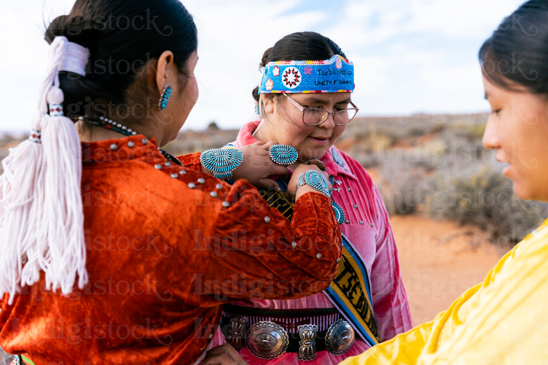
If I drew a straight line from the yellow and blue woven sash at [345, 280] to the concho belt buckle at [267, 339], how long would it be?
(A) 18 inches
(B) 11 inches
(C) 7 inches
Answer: C
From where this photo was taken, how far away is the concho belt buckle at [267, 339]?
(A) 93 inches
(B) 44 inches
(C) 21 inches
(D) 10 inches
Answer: B
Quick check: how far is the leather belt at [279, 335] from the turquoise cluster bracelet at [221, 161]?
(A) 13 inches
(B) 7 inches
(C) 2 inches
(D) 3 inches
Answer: A
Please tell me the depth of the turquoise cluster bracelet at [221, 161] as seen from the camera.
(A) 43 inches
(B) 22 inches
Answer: A
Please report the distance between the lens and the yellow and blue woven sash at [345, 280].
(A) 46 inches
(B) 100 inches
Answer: A
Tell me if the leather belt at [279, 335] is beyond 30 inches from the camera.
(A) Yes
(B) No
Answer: A
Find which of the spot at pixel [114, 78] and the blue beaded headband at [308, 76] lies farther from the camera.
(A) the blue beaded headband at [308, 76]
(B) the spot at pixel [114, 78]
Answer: A
